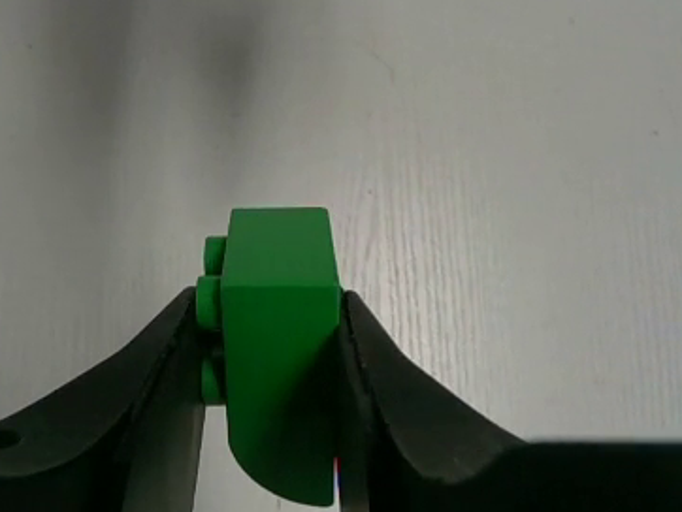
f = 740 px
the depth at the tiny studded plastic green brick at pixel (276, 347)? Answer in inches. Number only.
4.8
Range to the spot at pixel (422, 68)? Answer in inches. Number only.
14.1
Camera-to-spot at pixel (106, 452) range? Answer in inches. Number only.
2.9
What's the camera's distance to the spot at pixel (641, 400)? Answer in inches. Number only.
13.2
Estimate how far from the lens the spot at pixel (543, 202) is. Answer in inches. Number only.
13.8
